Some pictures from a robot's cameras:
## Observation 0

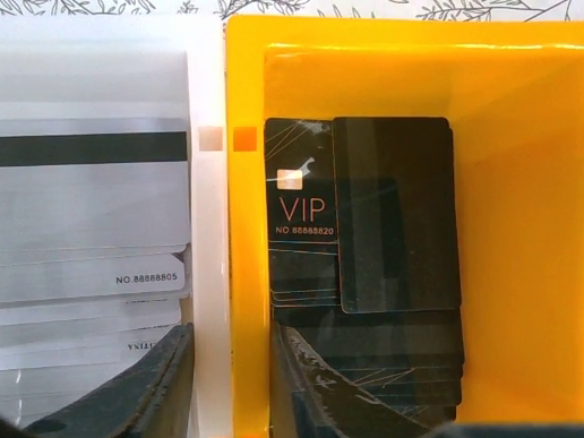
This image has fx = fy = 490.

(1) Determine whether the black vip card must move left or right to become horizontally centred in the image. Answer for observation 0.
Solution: left
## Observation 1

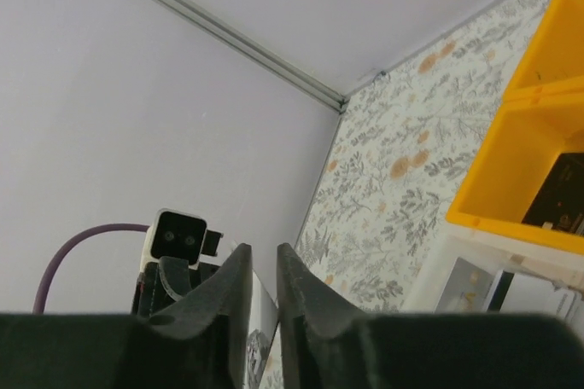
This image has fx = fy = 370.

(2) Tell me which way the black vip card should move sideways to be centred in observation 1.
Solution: left
